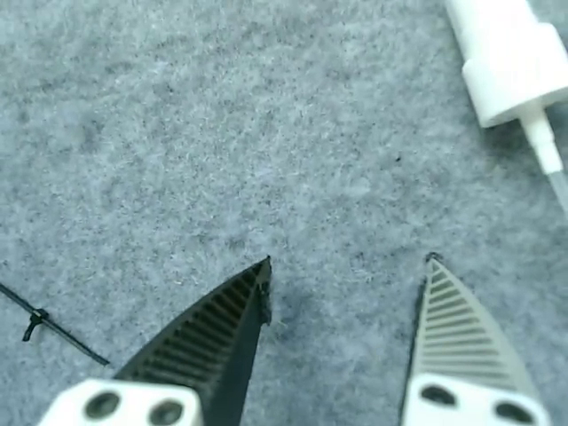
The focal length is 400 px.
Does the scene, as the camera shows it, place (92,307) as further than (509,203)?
Yes

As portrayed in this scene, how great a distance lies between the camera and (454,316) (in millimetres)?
91

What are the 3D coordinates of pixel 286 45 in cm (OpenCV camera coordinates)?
(0.1, -5.3, 12.6)

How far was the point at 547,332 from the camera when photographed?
11.1 centimetres

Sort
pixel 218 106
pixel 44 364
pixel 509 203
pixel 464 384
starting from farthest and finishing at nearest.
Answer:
1. pixel 44 364
2. pixel 218 106
3. pixel 509 203
4. pixel 464 384

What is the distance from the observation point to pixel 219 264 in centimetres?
13.5

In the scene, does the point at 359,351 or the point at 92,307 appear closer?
the point at 359,351

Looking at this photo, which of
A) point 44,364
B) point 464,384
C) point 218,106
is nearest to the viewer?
point 464,384

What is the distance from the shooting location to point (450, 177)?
11.6cm

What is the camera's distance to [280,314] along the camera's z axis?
131 millimetres

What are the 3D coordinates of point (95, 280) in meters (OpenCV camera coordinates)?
(-0.069, 0.025, 0.148)

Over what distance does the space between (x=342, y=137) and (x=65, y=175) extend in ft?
0.34

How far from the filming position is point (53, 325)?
15.4 centimetres

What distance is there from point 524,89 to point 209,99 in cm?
9.0

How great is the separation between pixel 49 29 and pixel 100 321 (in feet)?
0.36

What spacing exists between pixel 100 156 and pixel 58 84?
0.03m

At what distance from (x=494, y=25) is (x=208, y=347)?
10.2 cm

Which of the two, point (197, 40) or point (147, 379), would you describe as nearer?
point (147, 379)

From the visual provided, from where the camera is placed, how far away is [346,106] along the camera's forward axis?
12.2 cm

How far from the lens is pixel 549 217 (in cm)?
11.0

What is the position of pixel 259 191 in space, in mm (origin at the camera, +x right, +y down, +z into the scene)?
(-8, -7, 130)

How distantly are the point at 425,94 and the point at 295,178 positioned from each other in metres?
0.04

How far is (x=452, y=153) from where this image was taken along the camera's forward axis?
0.12 m
